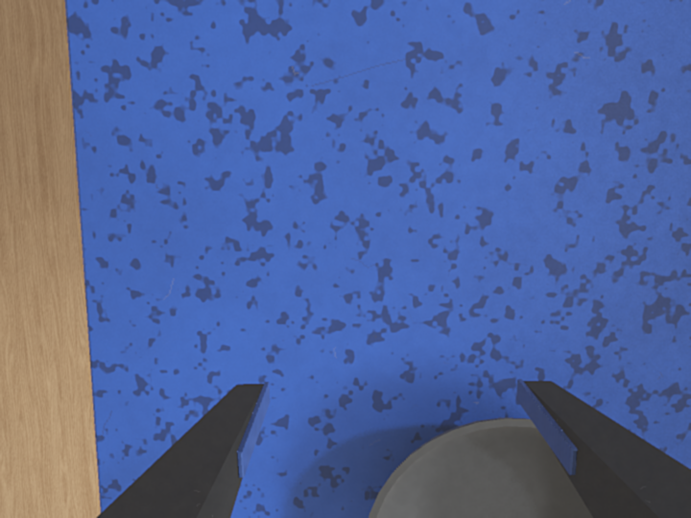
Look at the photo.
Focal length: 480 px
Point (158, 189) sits 195 millimetres from the camera.
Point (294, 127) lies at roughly 189 millimetres from the camera.
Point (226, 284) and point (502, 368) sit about 122 millimetres from each other.
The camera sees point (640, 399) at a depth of 206 millimetres.
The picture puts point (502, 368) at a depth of 205 millimetres.
